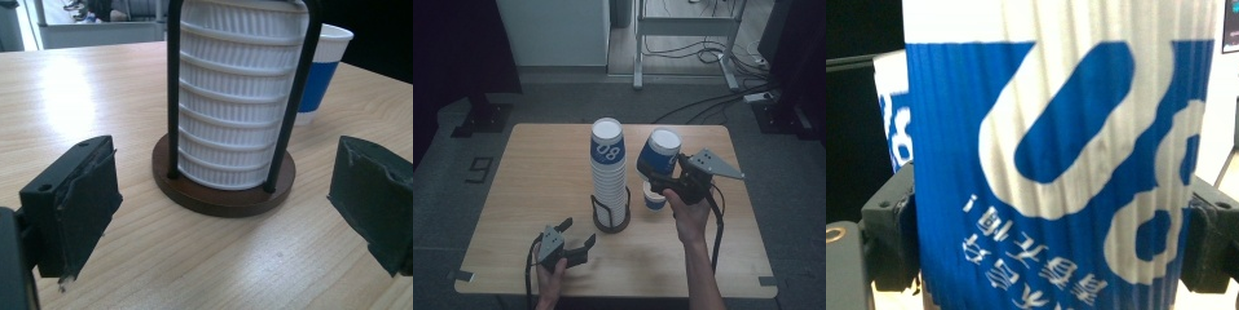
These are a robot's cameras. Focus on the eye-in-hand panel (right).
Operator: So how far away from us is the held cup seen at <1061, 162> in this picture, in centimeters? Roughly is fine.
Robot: Along the camera's viewing axis, the held cup seen at <1061, 162> is 5 centimeters out.
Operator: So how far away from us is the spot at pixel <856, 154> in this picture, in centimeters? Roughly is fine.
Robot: Along the camera's viewing axis, the spot at pixel <856, 154> is 101 centimeters out.
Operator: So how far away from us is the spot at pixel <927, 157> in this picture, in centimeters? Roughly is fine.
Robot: Along the camera's viewing axis, the spot at pixel <927, 157> is 5 centimeters out.
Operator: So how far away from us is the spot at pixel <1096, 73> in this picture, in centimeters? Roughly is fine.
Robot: Along the camera's viewing axis, the spot at pixel <1096, 73> is 4 centimeters out.
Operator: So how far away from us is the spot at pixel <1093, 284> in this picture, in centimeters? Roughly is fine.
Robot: Along the camera's viewing axis, the spot at pixel <1093, 284> is 6 centimeters out.
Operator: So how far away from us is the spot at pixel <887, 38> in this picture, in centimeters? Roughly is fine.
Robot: Along the camera's viewing axis, the spot at pixel <887, 38> is 102 centimeters out.
